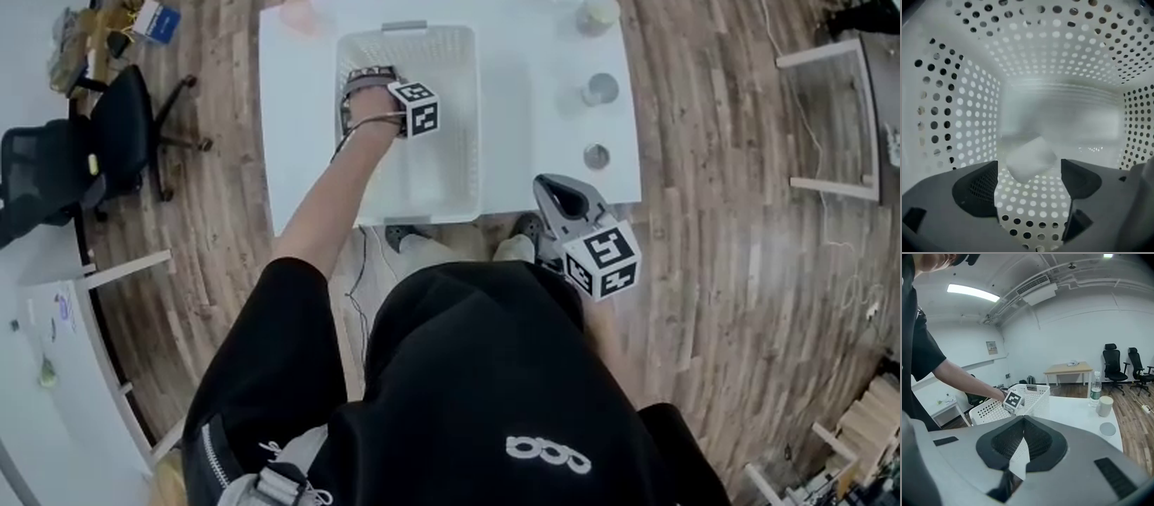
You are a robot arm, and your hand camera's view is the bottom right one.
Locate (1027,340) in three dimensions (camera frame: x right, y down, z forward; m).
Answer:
(-0.017, -1.458, 2.555)

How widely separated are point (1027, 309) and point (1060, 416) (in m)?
3.209

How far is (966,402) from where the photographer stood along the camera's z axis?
1.965 meters

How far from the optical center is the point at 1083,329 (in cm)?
155.9

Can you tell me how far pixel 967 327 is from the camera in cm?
180.4

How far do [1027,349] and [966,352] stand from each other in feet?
7.044

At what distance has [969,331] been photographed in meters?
1.884

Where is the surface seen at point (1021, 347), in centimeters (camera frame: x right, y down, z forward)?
(-25.2, -126.3, 277.5)

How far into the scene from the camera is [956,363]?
1672 millimetres

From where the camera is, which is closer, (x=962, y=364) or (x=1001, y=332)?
(x=962, y=364)

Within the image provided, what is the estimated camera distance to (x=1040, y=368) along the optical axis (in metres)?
2.690

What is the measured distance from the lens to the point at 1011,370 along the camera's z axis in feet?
11.259

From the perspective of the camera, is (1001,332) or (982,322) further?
(1001,332)

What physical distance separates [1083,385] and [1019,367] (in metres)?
2.447

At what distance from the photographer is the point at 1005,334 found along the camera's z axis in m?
2.921

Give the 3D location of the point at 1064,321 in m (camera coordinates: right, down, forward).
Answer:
(1.078, -1.712, 1.740)

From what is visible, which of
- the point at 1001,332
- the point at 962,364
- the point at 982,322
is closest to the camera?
the point at 962,364

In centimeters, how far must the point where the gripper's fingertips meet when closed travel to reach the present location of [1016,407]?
19.4

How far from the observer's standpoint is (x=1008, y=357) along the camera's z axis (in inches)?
128.43

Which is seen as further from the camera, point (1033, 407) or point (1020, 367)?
point (1020, 367)

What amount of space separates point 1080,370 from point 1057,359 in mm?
1131

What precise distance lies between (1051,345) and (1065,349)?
1.484 ft

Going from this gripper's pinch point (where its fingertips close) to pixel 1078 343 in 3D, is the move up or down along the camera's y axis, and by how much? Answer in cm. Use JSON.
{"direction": "up", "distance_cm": 108.6}

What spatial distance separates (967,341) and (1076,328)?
3396mm

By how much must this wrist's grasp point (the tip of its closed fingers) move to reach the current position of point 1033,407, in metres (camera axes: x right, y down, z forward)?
(0.034, 0.046, 0.154)

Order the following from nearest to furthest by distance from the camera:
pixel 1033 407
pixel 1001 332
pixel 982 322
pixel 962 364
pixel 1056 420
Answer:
pixel 1033 407, pixel 1056 420, pixel 962 364, pixel 982 322, pixel 1001 332

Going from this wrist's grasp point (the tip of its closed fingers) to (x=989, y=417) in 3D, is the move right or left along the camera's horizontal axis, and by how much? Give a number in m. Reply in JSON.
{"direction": "left", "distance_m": 0.201}
